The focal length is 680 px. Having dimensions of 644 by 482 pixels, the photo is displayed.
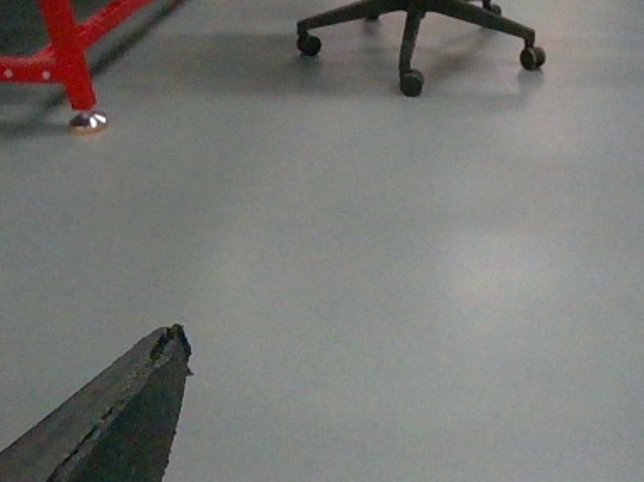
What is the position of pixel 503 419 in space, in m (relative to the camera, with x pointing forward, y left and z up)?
(0.810, -0.216, -0.213)

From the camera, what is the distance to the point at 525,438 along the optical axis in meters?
0.788

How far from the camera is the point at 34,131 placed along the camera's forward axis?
59.58 inches

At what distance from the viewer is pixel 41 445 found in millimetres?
81

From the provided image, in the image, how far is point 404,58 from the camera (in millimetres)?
1573

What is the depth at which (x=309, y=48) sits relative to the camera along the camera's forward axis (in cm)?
181.8

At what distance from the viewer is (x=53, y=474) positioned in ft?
0.253

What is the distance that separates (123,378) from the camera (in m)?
0.091

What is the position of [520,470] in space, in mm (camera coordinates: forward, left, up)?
(756, -220, -256)

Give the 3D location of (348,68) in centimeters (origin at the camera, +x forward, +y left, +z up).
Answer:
(173.5, -6.8, 44.4)

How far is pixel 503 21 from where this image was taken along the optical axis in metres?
1.679

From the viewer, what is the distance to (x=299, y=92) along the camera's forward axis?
1621 mm
